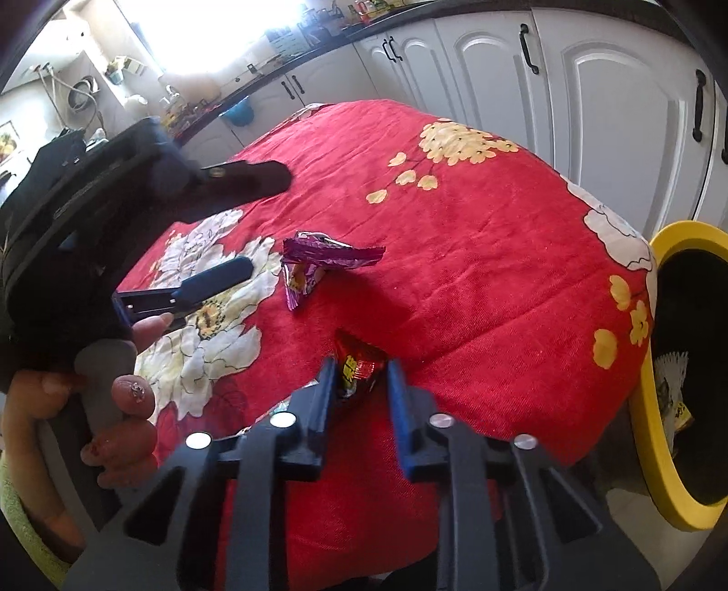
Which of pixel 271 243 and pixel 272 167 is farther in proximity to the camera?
pixel 271 243

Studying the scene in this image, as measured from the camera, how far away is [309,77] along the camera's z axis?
1.152 metres

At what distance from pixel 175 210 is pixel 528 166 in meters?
0.200

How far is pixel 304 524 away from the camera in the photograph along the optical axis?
0.306ft

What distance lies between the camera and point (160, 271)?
30.2 cm

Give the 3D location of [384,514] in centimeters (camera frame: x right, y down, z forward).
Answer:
(0.9, 8.7, 8.7)

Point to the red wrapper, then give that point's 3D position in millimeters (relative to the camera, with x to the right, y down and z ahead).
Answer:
(357, 366), at (-2, 29, 116)

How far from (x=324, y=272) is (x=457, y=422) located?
122 millimetres

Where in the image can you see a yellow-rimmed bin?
[659, 454]

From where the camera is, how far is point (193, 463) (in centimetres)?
5.4

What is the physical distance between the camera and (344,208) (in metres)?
0.210

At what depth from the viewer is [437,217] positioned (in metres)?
0.164

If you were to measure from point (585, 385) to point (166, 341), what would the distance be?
12.04 inches

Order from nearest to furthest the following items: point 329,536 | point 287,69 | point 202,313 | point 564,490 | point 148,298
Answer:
point 564,490 → point 329,536 → point 148,298 → point 202,313 → point 287,69

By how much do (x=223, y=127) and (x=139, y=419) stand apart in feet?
5.304

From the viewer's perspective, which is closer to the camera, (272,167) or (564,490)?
(564,490)

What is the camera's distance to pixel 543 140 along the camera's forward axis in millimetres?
514

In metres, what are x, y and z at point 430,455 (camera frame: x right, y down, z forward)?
(0.019, 0.044, 0.068)

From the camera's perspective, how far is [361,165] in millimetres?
239
